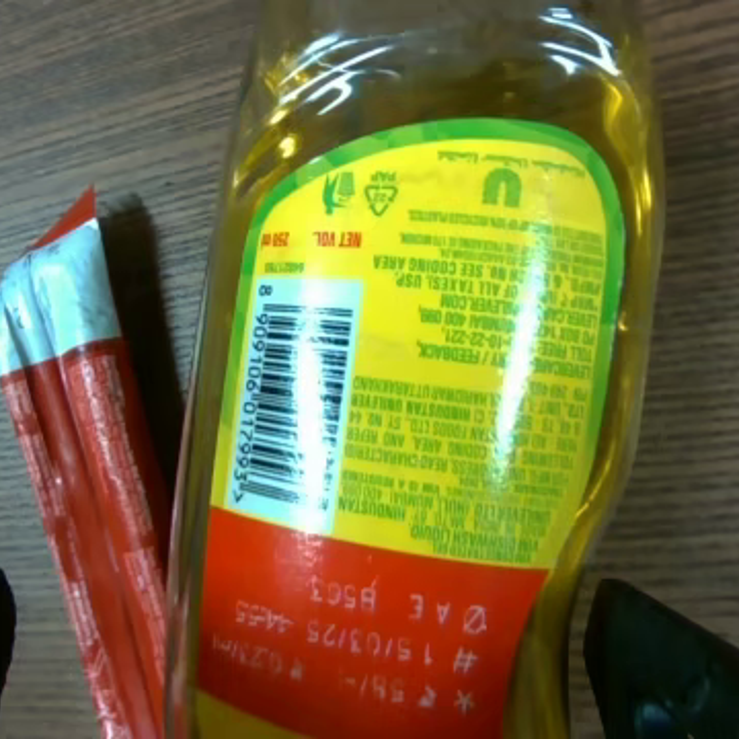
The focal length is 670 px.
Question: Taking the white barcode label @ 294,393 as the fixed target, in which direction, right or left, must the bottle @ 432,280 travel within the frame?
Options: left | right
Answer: left

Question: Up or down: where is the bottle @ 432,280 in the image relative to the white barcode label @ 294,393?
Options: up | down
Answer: up

